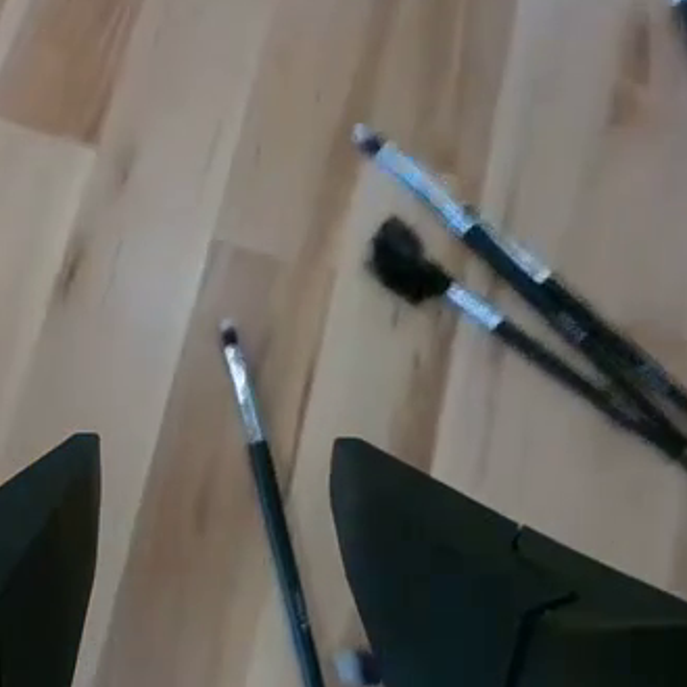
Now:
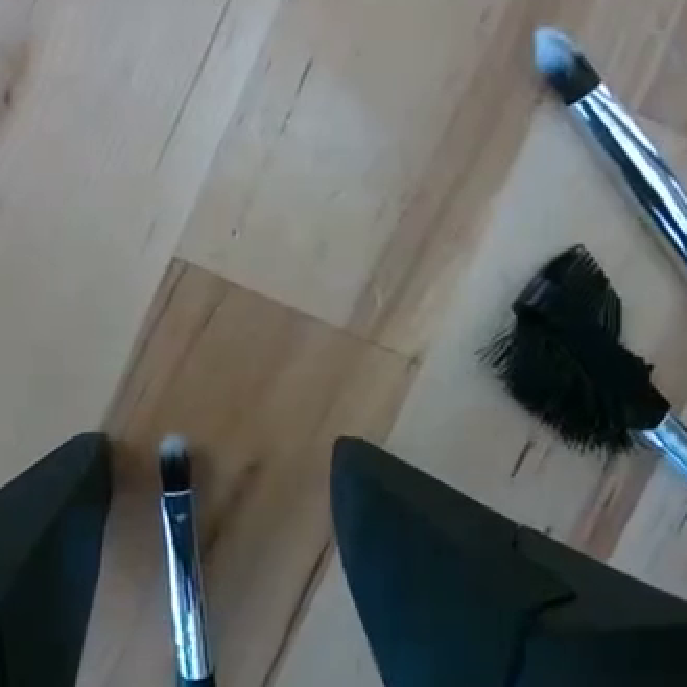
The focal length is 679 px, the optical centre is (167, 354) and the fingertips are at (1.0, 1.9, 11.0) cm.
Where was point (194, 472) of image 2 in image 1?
[239, 336]
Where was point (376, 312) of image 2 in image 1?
[311, 253]
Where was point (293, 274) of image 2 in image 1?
[270, 240]
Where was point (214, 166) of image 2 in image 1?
[224, 197]
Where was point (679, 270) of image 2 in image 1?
[443, 221]
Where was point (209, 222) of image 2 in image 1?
[227, 222]
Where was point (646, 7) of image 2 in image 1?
[399, 112]
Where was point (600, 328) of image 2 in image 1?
[413, 249]
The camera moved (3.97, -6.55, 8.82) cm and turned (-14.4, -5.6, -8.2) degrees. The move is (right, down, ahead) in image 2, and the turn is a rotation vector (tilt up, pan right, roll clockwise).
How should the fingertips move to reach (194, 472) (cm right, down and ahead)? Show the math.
Same point in image 1: (239, 336)
Lens distortion: small
With the camera's turn undone = (239, 336) rotated by (14.4, 5.6, 8.2) degrees = (326, 175)
Shift in y = 175 − 472 = -297 px
Pixels from centre = 175 − 354 = -179 px
Depth = (focal length × move down − pixels from centre × move ahead) / shift = (679 × (-6.55) − (-179) × 8.82) / (-297) = (-4447.45 − (-1578.78)) / (-297) = -2868.67 / (-297) = 9.7 cm
Right of the camera = (x − centre x) × depth / focal length = (194 − 167) × 9.7 / 679 = 0.4 cm
Down from the camera = (y − centre y) × depth / focal length = (472 − 354) × 9.7 / 679 = 1.7 cm
From the fingertips = (right, down, depth) − fingertips = (0.4, 1.7, 9.7) − (1.0, 1.9, 11.0) = (-0.6, -0.2, -1.3) cm
Is that point where the fingertips would close? yes
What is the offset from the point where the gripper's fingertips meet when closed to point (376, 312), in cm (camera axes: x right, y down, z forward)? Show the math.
Same point in image 1: (311, 253)
Lens distortion: small
With the camera's turn undone = (311, 253) rotated by (14.4, 5.6, 8.2) degrees = (422, 92)
Shift in y = 92 − 312 = -220 px
Pixels from centre = 92 − 354 = -262 px
Depth = (focal length × move down − pixels from centre × move ahead) / shift = (679 × (-6.55) − (-262) × 8.82) / (-220) = (-4447.45 − (-2310.84)) / (-220) = -2136.61 / (-220) = 9.7 cm
Right of the camera = (x − centre x) × depth / focal length = (376 − 167) × 9.7 / 679 = 3.0 cm
Down from the camera = (y − centre y) × depth / focal length = (312 − 354) × 9.7 / 679 = -0.6 cm
From the fingertips = (right, down, depth) − fingertips = (3.0, -0.6, 9.7) − (1.0, 1.9, 11.0) = (2.0, -2.5, -1.3) cm
Is that point where the fingertips would close? no
